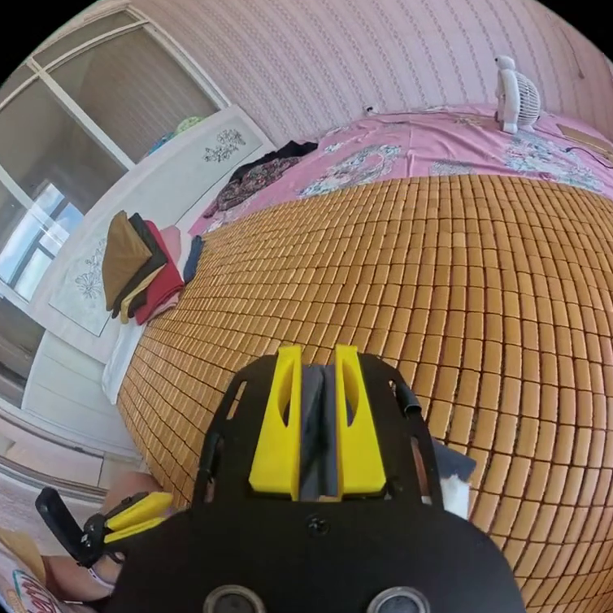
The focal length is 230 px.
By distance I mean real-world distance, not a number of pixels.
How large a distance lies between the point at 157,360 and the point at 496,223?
35.63 inches

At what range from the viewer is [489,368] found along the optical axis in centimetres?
20.2

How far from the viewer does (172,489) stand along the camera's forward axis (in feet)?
1.01

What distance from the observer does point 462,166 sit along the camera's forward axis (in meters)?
0.47

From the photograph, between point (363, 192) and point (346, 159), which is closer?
point (363, 192)

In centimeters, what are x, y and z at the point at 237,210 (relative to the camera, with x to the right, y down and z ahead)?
(-33.9, -47.8, 107.1)

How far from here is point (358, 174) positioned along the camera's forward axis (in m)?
0.69

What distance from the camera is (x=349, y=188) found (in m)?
0.64

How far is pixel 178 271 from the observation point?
2.502 ft

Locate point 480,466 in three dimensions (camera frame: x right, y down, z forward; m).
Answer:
(0.176, 0.153, 0.148)

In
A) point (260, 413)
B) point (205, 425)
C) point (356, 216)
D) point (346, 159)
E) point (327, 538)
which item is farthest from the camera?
point (346, 159)

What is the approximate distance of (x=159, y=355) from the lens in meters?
0.61

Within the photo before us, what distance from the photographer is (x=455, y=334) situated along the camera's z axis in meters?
0.25

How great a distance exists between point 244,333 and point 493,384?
0.43 m

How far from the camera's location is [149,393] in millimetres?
530

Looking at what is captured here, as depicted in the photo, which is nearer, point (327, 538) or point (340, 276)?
point (327, 538)

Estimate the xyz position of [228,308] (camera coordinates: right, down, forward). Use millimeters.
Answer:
(-191, 1, 548)

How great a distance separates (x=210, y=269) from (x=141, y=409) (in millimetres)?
497

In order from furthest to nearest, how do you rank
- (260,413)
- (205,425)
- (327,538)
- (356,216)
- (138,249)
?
(138,249), (356,216), (205,425), (260,413), (327,538)

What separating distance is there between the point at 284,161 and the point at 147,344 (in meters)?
1.11

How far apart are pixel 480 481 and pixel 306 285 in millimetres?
417

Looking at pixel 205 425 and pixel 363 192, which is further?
pixel 363 192
